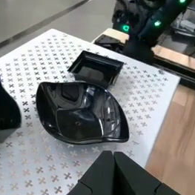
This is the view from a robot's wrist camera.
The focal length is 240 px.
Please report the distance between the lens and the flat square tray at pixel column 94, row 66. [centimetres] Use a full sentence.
The distance from the camera to the flat square tray at pixel column 94, row 66 comes out to 33 cm.

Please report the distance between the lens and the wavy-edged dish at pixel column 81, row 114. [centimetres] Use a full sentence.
The distance from the camera to the wavy-edged dish at pixel column 81, row 114 comes out to 25 cm.

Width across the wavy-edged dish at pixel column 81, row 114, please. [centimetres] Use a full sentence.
The span of the wavy-edged dish at pixel column 81, row 114 from edge to edge is 8 cm.

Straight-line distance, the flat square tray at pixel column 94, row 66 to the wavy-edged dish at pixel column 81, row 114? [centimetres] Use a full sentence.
The vector from the flat square tray at pixel column 94, row 66 to the wavy-edged dish at pixel column 81, row 114 has a length of 11 cm.

